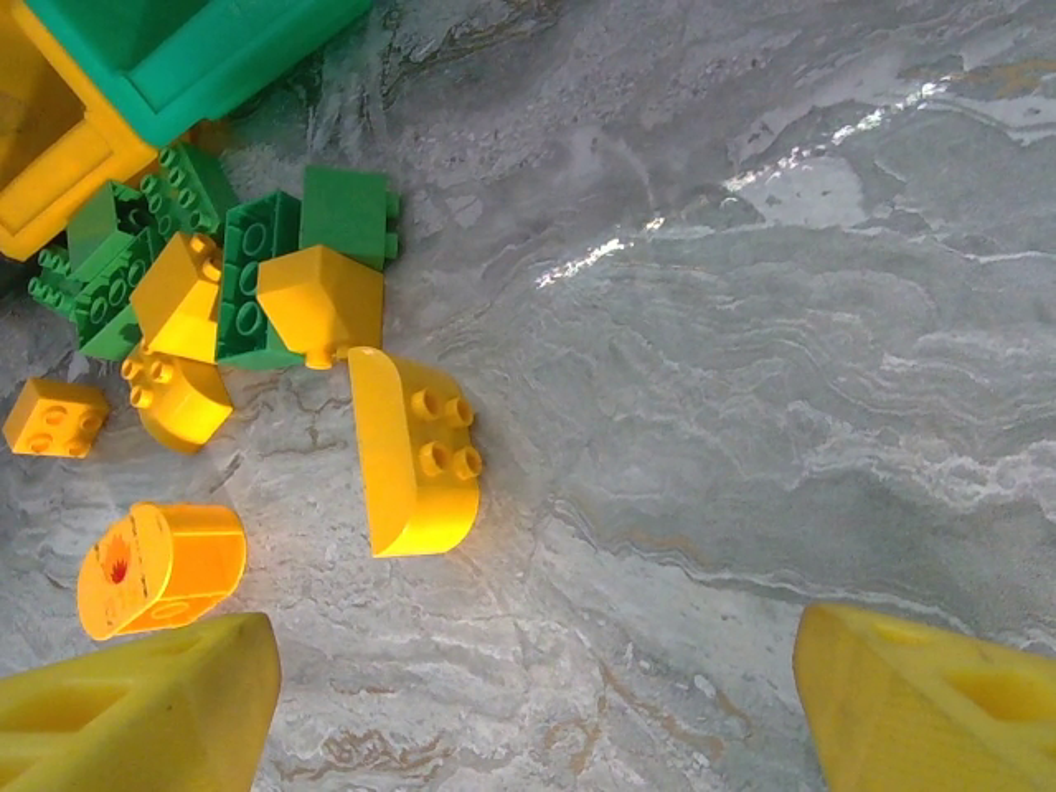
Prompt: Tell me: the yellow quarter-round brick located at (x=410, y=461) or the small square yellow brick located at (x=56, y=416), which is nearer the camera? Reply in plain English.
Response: The yellow quarter-round brick is nearer the lens.

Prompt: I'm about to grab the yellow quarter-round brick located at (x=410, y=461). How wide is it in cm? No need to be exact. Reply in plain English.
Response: Somewhere near 3 centimetres.

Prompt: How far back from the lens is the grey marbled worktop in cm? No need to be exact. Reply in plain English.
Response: It's roughly 16 centimetres from the lens.

